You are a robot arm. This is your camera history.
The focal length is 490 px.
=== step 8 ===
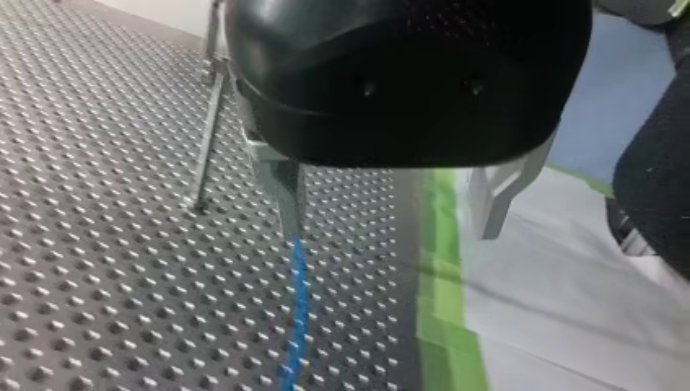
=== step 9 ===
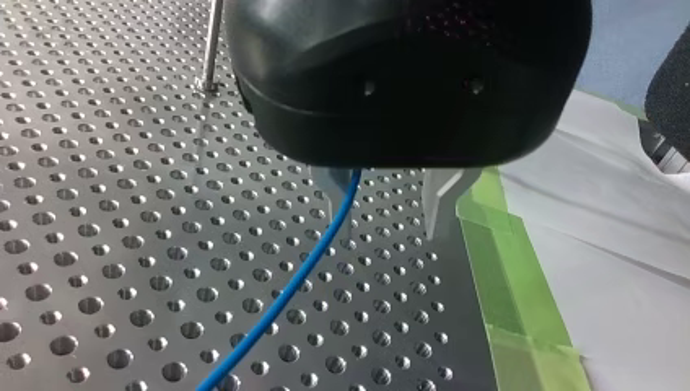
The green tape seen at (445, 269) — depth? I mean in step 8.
44.6 cm
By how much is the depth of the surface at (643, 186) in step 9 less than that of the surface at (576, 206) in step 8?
18.5 cm
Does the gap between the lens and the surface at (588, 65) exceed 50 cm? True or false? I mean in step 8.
true
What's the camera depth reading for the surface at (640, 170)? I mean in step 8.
72.8 cm
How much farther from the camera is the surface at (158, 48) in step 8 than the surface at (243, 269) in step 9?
40.7 cm
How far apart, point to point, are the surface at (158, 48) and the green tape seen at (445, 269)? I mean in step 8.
46.7 cm
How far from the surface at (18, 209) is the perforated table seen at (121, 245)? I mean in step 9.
4.8 cm
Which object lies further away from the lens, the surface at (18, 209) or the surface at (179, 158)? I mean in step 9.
the surface at (179, 158)
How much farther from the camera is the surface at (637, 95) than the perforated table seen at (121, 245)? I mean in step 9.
60.6 cm
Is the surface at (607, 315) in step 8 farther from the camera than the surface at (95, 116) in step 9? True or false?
true
